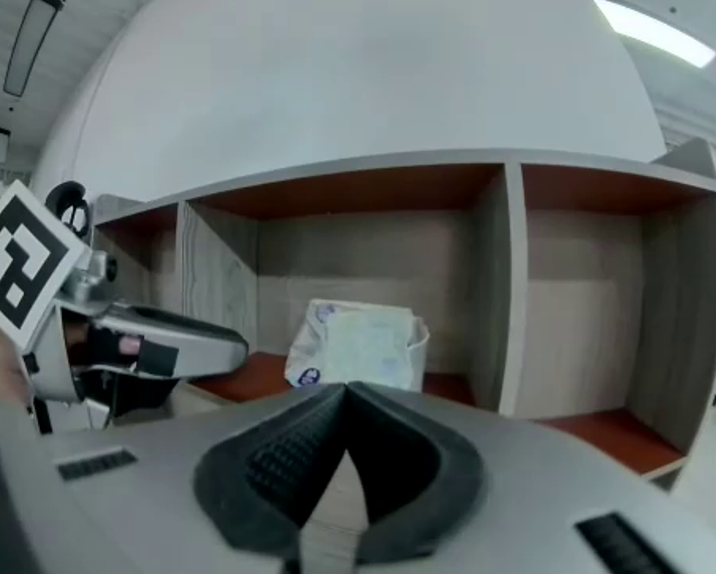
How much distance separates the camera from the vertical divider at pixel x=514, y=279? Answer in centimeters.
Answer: I'd estimate 14.0 centimeters.
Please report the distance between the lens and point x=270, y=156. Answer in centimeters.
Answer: It's about 31.5 centimeters away.
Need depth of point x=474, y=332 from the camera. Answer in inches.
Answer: 9.6 inches from the camera.
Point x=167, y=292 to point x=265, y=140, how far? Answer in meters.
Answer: My estimate is 0.341 meters.
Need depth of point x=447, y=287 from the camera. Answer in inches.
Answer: Somewhere near 10.8 inches.
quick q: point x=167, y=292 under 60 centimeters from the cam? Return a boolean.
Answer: True
